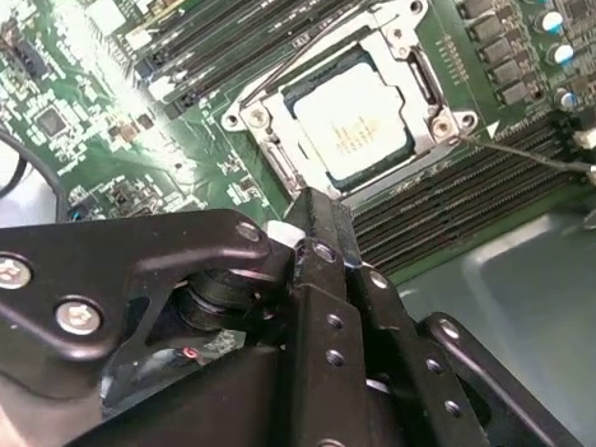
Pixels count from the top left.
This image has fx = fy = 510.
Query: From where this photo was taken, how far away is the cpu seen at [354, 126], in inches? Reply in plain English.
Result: The distance between the lens and the cpu seen at [354, 126] is 9.1 inches.
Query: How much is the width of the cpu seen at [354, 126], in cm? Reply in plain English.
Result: The span of the cpu seen at [354, 126] from edge to edge is 4.5 centimeters.
